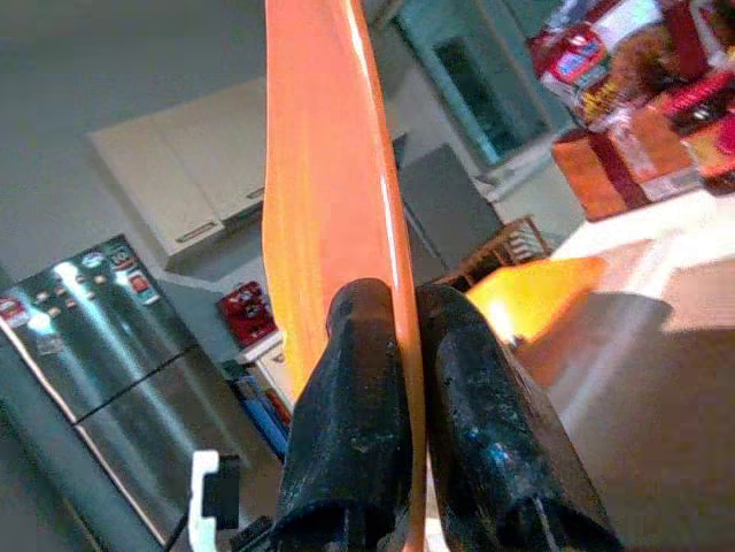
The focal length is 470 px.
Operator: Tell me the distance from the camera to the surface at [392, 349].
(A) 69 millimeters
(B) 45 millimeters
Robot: A
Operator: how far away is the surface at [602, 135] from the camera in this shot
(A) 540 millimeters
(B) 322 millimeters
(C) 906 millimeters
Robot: A
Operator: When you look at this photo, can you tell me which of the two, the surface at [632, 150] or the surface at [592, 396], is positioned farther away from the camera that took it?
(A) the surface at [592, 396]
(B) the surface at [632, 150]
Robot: B
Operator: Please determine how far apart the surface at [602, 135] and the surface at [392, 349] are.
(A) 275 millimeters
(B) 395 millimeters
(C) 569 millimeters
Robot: C
